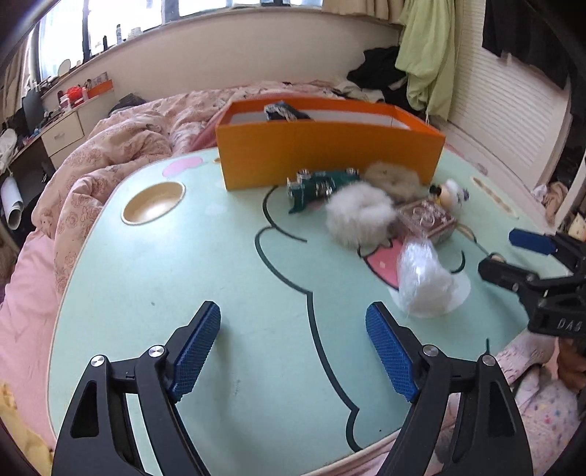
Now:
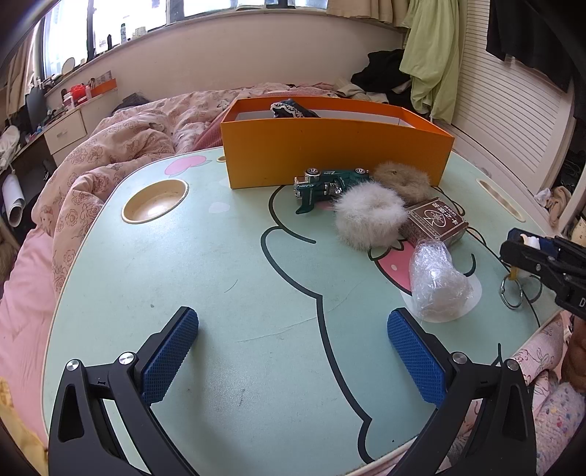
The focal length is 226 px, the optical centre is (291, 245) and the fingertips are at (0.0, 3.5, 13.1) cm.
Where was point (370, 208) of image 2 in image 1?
[358, 208]
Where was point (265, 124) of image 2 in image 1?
[258, 127]
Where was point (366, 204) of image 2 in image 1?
[355, 205]
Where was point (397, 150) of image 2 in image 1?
[388, 150]
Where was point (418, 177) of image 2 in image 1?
[407, 176]
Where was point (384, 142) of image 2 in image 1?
[374, 143]
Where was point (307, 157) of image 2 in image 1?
[300, 158]
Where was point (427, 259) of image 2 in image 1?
[412, 257]
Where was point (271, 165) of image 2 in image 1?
[265, 167]
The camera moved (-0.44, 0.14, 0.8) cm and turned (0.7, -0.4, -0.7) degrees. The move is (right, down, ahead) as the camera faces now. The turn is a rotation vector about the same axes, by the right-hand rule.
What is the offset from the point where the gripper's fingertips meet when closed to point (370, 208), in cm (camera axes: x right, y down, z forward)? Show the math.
Same point in image 1: (358, 208)
Lens distortion: too large to triangulate
Depth by eye ≈ 14.2 cm
Right of the camera ≈ 5.2 cm
Down from the camera ≈ -2.5 cm
Offset = (right, down, depth) − fingertips = (5.2, -2.5, 14.2) − (0.0, 3.5, 13.1) = (5.2, -6.0, 1.1) cm
Between the fingers? no
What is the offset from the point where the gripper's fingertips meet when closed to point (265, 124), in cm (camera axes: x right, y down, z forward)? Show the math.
Same point in image 1: (258, 127)
Lens distortion: too large to triangulate
Depth by eye ≈ 16.3 cm
Right of the camera ≈ -2.1 cm
Down from the camera ≈ -9.8 cm
Offset = (right, down, depth) − fingertips = (-2.1, -9.8, 16.3) − (0.0, 3.5, 13.1) = (-2.1, -13.3, 3.2) cm
Between the fingers? no
